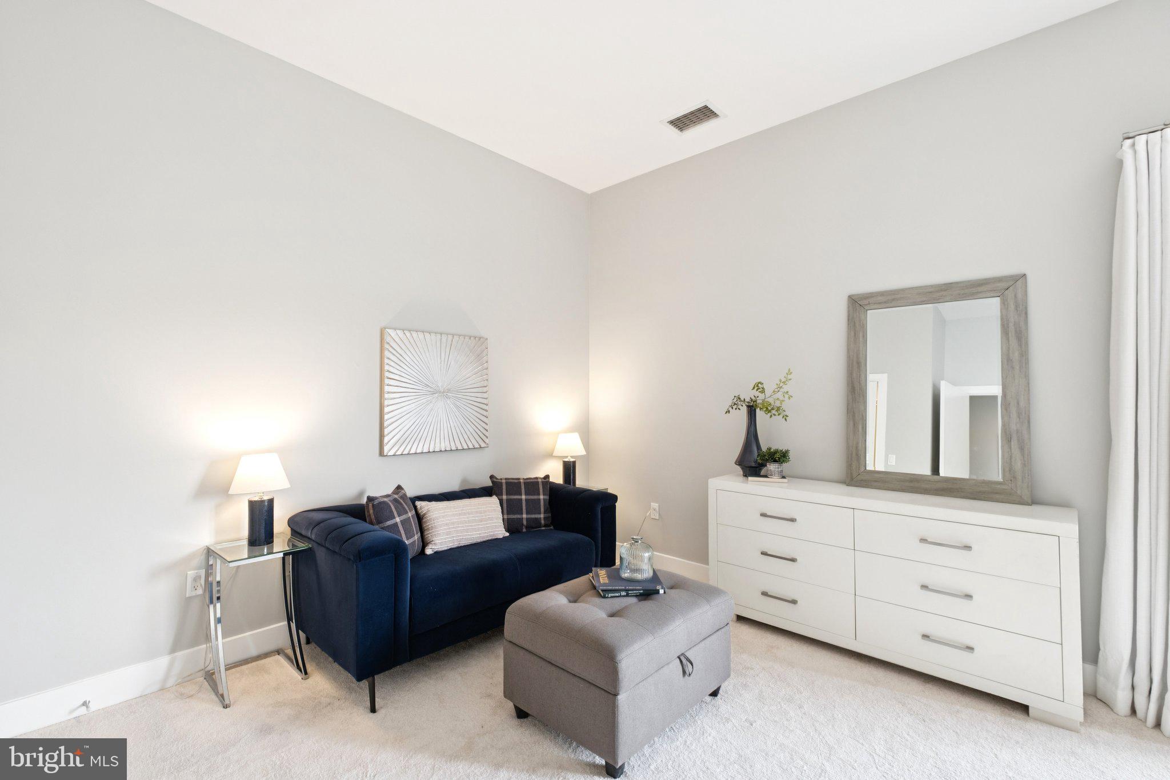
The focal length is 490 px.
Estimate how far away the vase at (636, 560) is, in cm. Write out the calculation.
Edges: (636, 535), (636, 581)
Real size ~ 20.5 cm
Size in the image = 581 - 535 = 46 px
Depth = focal length * real size / size in the image = 490 * 20.5 / 46 = 218.4 cm
